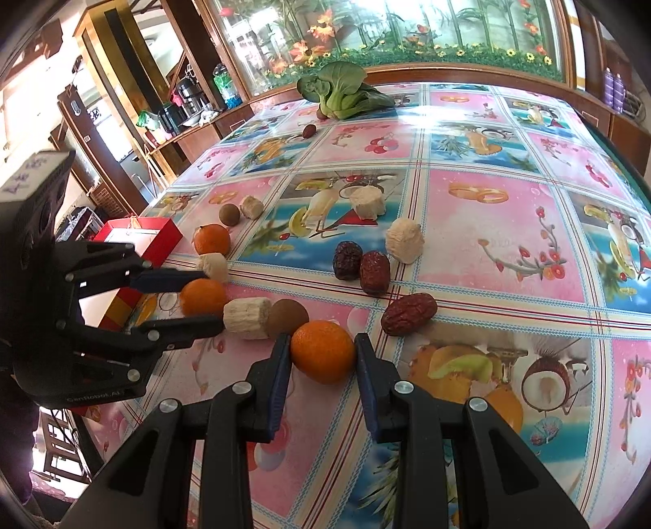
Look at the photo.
Could you tell me the width of the red date? 0.019 m.
Roughly how far is the red date at (409, 314) from the brown round fruit at (287, 316) in the actual scene? 0.062 m.
Give the depth of the tablecloth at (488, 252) relative to the camera. 0.138 m.
